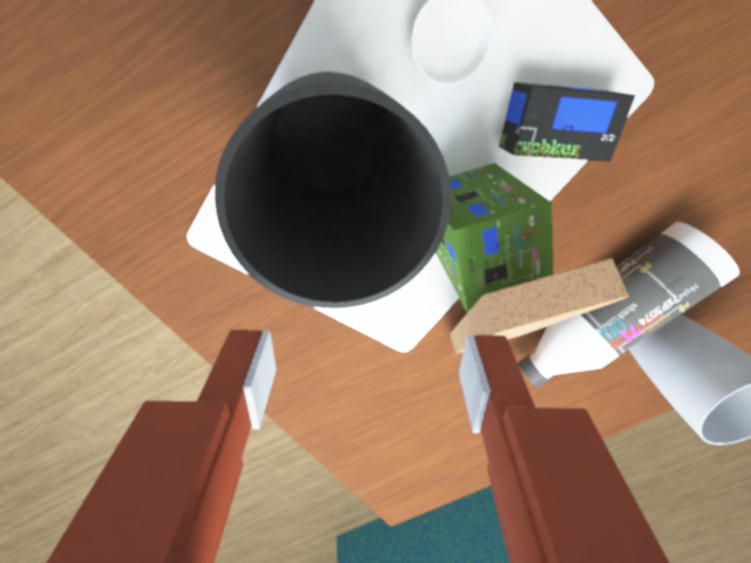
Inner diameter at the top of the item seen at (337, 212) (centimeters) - 8.5 cm
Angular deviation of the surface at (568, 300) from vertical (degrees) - 44°
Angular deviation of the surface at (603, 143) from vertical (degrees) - 90°
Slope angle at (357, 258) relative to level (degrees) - 90°
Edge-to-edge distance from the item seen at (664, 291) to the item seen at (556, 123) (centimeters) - 10.1 cm
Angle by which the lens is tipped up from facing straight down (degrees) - 32°
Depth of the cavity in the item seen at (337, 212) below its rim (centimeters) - 14.4 cm
